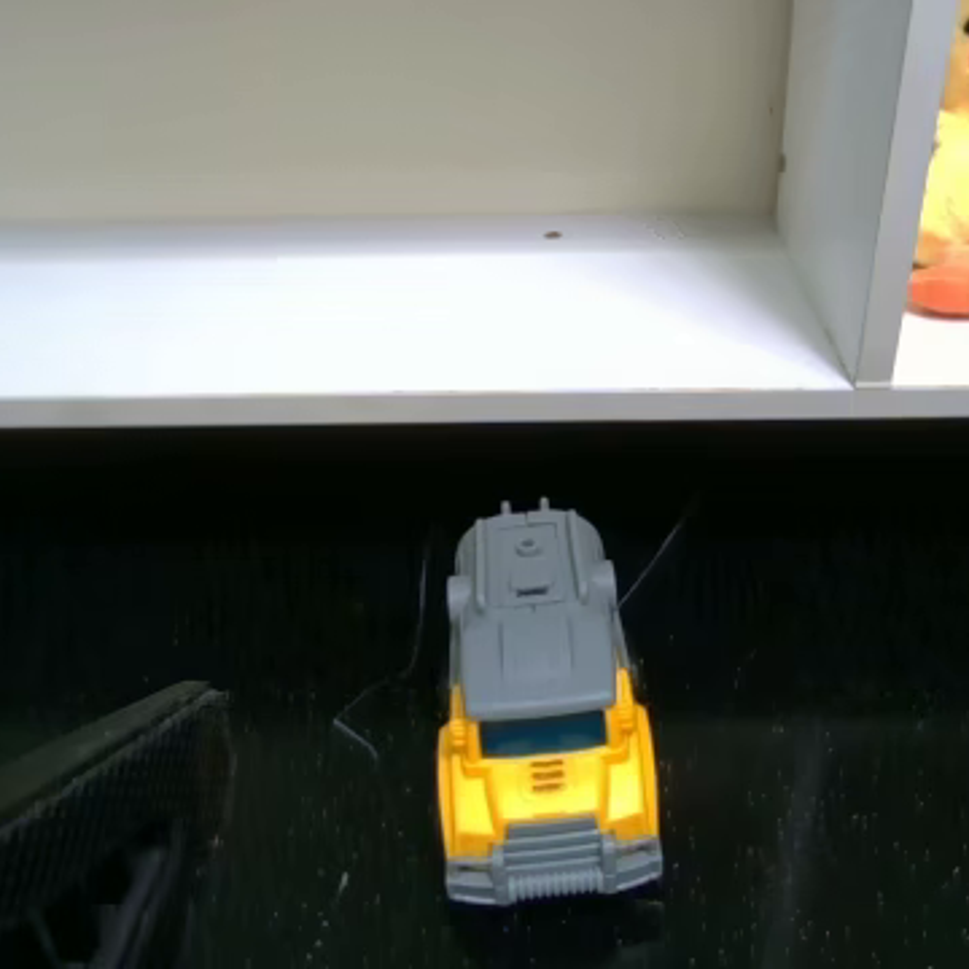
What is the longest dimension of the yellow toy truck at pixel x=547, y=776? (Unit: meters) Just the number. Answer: 0.107
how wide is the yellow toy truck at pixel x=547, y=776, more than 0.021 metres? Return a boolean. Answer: True
